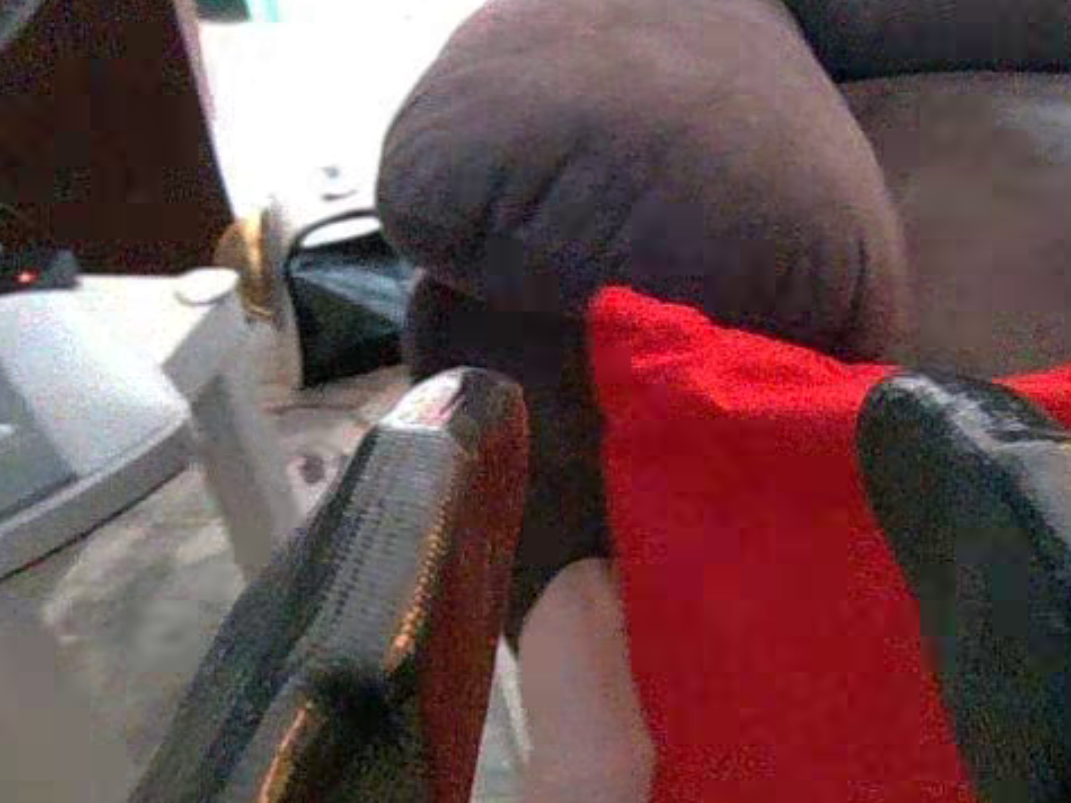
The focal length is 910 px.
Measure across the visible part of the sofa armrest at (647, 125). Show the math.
Physical span ≈ 24.1 cm
Opposite edges: (414, 94), (874, 156)
Span in the image = √((874 - 414)² + (156 - 94)²) = 464 px
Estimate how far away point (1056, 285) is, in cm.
51.9
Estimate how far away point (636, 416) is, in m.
0.36
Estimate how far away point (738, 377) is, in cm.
35.5
